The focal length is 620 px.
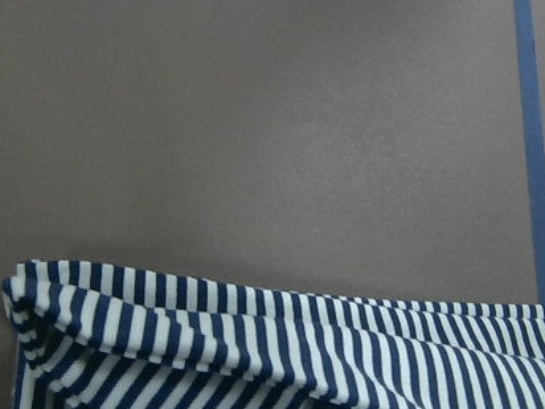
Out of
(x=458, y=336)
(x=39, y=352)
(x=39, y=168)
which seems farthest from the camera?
(x=458, y=336)

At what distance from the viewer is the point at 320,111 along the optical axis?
245 mm

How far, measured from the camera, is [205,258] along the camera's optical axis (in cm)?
21.5

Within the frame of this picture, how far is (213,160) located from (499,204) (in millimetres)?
121

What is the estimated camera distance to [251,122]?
9.25 inches

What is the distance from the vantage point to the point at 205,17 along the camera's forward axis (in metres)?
0.243

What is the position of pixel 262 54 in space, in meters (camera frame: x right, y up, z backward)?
(-0.004, 0.060, -0.245)

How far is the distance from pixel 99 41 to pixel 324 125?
9.1cm

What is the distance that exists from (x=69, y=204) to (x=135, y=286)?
0.037 meters

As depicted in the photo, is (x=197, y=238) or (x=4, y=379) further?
(x=197, y=238)

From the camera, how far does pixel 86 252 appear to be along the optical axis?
20.6 centimetres

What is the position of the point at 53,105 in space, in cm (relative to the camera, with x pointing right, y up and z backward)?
(-7.7, 3.5, -21.7)

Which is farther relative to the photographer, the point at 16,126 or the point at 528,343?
the point at 528,343

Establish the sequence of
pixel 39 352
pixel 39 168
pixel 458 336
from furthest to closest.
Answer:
pixel 458 336 > pixel 39 168 > pixel 39 352

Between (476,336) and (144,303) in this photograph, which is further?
(476,336)

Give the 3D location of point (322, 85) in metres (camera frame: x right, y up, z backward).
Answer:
(0.020, 0.049, -0.249)

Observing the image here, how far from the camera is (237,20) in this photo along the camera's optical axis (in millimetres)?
247

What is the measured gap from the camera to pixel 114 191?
0.700 feet

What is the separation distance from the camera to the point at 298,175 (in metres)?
0.234

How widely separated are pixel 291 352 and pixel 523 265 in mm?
111

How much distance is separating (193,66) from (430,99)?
102 millimetres

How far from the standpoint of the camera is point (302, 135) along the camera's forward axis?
0.785ft

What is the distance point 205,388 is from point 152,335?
24 millimetres
